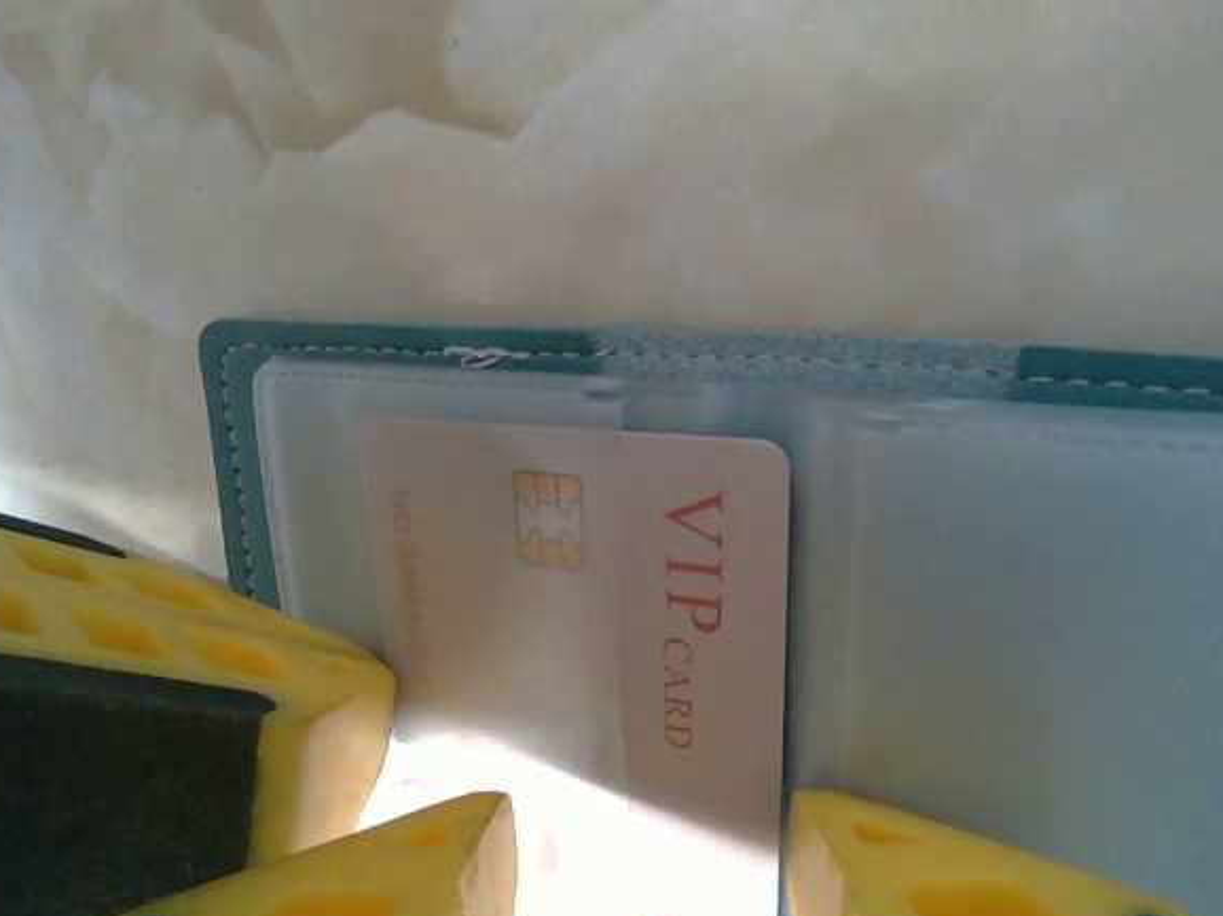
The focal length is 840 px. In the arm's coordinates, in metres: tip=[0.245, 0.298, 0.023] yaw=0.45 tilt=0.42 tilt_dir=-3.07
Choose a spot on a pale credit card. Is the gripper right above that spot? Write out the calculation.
Pale credit card: at (701, 637)
Going straight down, the gripper lands at: (674, 796)
Gap right in the picture ≈ 0.003 m
Gap up in the picture ≈ 0.021 m
Picture right, in the arm's axes = (cos(yaw), sin(yaw)) = (cos(0.45), sin(0.45)) = (0.900, 0.435)
Picture up, in the arm's axes = (-sin(yaw), cos(yaw)) = (-0.435, 0.900)
Move = gap right · picture right + gap up · picture up = 0.003 · (0.900, 0.435) + 0.021 · (-0.435, 0.900) = (-0.006, 0.020) m
New position = tip + move = (0.245, 0.298) + (-0.006, 0.020) = (0.239, 0.318) m
Length of the move = √((-0.006)² + 0.020²) = 0.021 m
Lined up (within 0.02 m)? 0.021 ≥ 0.02, so no
